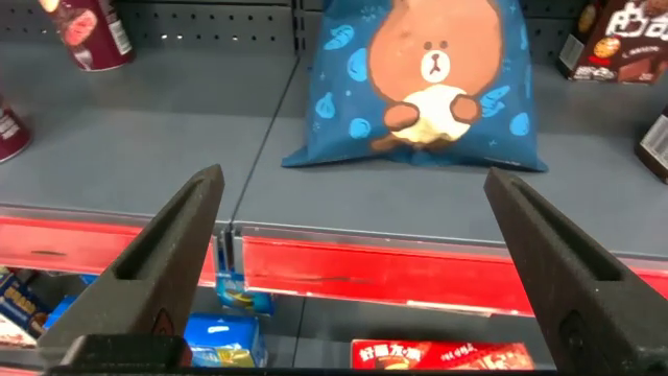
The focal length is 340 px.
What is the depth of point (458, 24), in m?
0.207
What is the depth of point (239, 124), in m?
0.320
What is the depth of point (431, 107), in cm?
22.6
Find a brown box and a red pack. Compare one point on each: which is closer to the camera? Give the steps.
Brown box: at (615, 37), depth ≈ 34.6 cm
Red pack: at (438, 356), depth ≈ 45.8 cm
Compare the depths: 34.6 < 45.8
Closer: brown box
